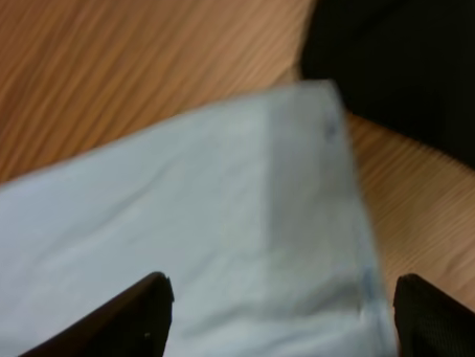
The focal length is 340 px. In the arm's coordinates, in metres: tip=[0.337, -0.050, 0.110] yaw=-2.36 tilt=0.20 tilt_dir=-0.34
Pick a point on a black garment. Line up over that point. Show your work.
Black garment: at (470, 62)
Spot straight below the gripper: (300, 176)
Error right in the picture ≈ 0.089 m
Error up in the picture ≈ 0.067 m
Picture right, in the arm's axes = (cos(yaw), sin(yaw)) = (cos(-2.36), sin(-2.36)) = (-0.710, -0.704)
Picture up, in the arm's axes = (-sin(yaw), cos(yaw)) = (0.704, -0.710)
Move = error right × picture right + error up × picture up = 0.089 × (-0.710, -0.704) + 0.067 × (0.704, -0.710) = (-0.016, -0.110) m
Target = tip + move = (0.337, -0.050) + (-0.016, -0.110) = (0.321, -0.160) m
Length of the move = √((-0.016)² + (-0.110)²) = 0.111 m
Lined up already (within 0.02 m)? 0.111 ≥ 0.02, so no
